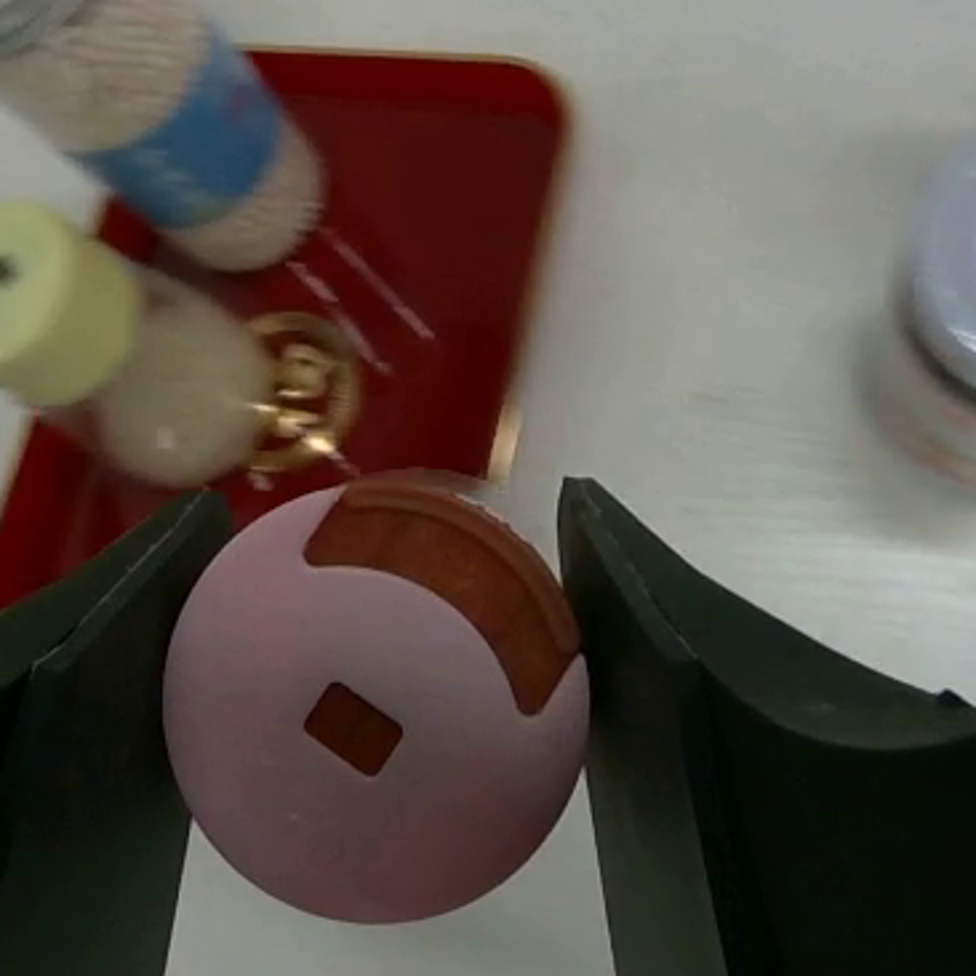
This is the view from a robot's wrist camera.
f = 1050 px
(1) Can you estimate how wide the pink-capped jar actually is?
Solution: About 0.044 m
(2) What's the distance to the pink-capped jar from the camera position?
Solution: About 0.103 m
